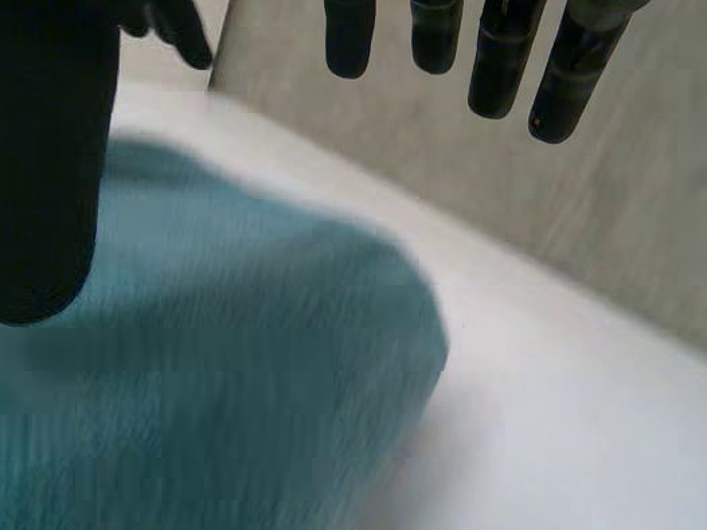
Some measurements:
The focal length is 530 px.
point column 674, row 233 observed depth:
527 millimetres
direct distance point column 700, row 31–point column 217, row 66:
633 millimetres
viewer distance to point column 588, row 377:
444 millimetres
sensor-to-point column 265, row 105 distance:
790 millimetres
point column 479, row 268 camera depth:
561 millimetres
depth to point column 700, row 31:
492 millimetres
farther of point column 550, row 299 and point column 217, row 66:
Point column 217, row 66
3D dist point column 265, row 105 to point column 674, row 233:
557 millimetres
